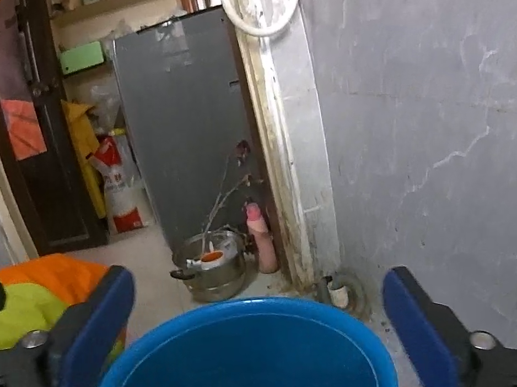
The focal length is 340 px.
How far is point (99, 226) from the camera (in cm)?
153.3
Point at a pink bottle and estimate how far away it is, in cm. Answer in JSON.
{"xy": [268, 264], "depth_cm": 105.8}
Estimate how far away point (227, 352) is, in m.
0.359
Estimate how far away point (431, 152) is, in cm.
47.3
